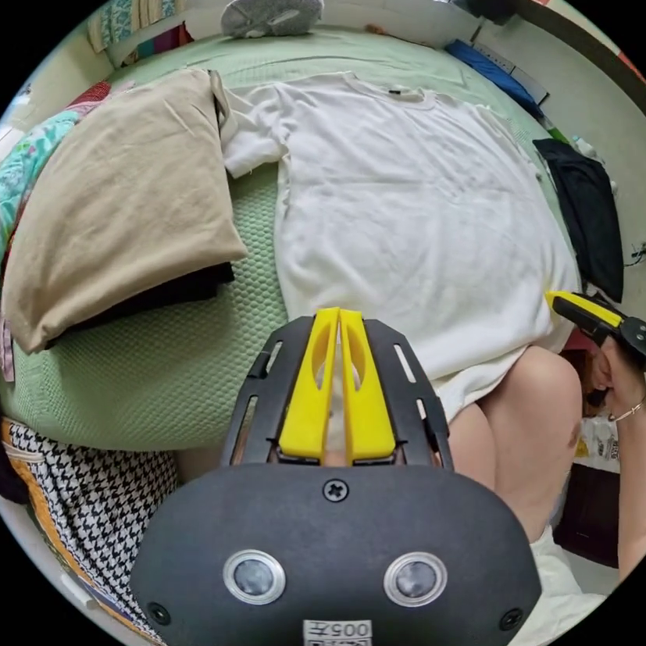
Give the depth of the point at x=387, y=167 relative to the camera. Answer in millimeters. Roughly 209 mm from the viewpoint.
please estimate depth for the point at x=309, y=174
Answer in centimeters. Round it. I'd estimate 20 cm.
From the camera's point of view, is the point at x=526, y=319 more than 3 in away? Yes
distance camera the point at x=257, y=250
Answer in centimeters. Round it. Around 19 cm.
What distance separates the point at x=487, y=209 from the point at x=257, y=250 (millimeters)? approx 287 mm
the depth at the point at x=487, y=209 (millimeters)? Its depth is about 212 mm.
